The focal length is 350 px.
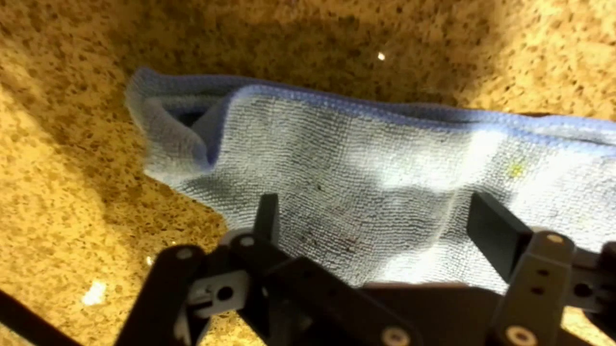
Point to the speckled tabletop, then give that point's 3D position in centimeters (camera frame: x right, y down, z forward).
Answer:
(57, 202), at (-15.3, 1.7, 21.4)

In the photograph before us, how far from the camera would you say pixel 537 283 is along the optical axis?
88 mm

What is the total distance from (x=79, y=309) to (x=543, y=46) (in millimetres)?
326

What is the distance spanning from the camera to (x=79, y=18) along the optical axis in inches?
6.60

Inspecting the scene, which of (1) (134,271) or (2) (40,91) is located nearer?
(2) (40,91)

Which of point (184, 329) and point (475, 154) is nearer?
point (184, 329)

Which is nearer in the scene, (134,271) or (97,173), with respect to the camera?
(97,173)

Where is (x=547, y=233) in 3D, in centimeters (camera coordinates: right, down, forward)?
(8.1, 2.0, 12.1)

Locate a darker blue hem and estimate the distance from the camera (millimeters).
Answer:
[308, 95], 160 millimeters

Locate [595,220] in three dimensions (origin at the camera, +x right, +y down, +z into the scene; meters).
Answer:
(0.144, 0.023, 0.178)

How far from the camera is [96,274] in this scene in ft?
0.78

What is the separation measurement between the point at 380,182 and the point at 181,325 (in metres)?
0.12

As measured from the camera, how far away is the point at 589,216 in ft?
0.58

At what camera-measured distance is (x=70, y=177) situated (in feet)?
0.68

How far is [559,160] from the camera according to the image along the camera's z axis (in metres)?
0.17

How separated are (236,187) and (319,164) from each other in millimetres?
44

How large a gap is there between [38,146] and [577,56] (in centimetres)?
28.1

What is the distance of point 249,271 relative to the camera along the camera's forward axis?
104mm

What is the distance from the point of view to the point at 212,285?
0.11 m

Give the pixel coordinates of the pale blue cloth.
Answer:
(337, 158)
